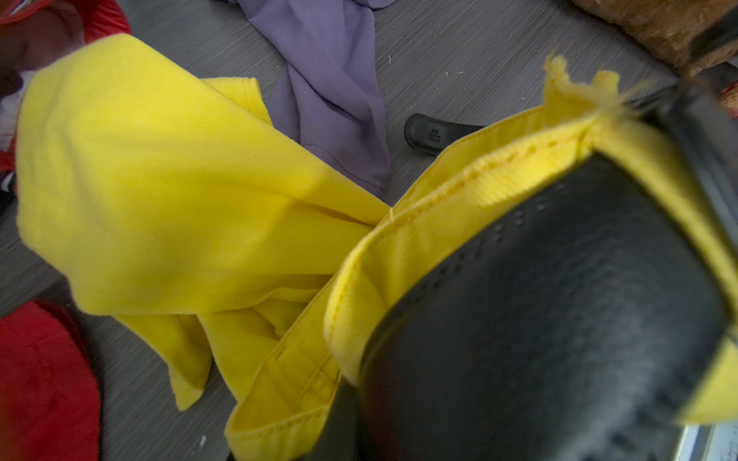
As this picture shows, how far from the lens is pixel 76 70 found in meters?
0.131

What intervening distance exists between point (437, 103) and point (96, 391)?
387 millimetres

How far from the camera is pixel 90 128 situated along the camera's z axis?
123 millimetres

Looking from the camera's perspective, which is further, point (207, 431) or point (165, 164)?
point (207, 431)

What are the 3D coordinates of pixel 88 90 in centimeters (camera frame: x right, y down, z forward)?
(-14.3, -6.1, 12.7)

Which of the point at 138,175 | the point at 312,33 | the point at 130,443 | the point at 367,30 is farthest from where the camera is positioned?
the point at 367,30

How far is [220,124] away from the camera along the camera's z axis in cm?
14.1

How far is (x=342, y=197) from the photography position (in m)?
0.174

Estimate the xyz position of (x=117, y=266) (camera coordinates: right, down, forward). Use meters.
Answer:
(-0.124, 0.020, 0.123)

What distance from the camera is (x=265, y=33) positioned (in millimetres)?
307

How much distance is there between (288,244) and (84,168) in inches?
3.86

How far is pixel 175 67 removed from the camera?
13.9 centimetres

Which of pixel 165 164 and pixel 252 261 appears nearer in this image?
pixel 165 164

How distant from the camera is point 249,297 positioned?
160 millimetres

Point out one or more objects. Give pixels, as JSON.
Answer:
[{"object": "waistband", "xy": [419, 239]}]

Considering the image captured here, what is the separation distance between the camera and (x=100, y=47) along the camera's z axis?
5.32 inches

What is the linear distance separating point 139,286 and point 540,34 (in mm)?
492

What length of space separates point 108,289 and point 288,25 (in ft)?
0.955
